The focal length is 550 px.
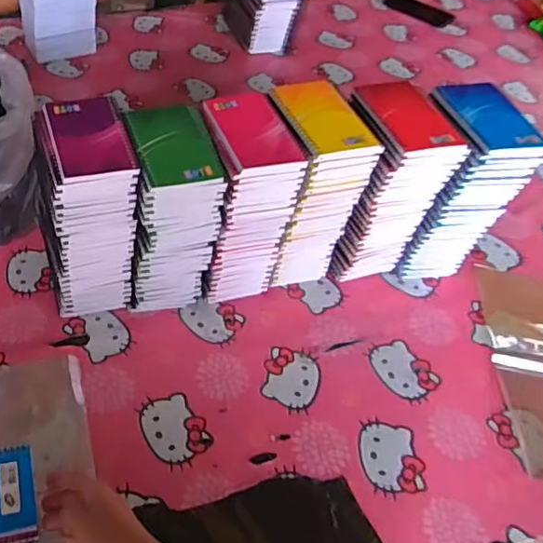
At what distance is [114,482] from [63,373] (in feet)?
0.486

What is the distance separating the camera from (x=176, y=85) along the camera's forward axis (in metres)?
1.115

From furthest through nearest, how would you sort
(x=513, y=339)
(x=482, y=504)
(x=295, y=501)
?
1. (x=513, y=339)
2. (x=482, y=504)
3. (x=295, y=501)

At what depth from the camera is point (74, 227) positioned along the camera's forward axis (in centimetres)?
58.1

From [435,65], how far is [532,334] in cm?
69.0

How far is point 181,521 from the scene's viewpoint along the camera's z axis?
61.0cm

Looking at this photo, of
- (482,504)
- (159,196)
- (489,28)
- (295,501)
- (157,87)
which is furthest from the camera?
(489,28)

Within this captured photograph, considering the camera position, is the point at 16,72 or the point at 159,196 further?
the point at 16,72

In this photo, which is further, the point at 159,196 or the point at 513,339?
the point at 513,339

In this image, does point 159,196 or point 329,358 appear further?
point 329,358

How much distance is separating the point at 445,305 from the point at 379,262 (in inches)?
4.44

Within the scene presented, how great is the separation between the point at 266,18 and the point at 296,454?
90.7cm

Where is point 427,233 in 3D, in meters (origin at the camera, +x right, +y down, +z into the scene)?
(0.204, -0.057, 0.848)

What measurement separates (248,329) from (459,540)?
328 millimetres

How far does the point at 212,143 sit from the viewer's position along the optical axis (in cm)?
61.9

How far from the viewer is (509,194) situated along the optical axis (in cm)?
80.1

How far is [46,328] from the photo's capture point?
701 millimetres

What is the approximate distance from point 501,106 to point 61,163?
0.560 m

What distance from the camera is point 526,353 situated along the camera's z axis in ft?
3.207

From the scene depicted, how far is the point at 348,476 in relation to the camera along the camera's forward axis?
70.2cm

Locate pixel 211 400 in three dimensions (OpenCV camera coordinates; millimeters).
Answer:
(-81, 161, 708)

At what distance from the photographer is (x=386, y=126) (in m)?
0.707

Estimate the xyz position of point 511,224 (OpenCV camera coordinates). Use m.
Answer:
(0.400, -0.088, 1.104)
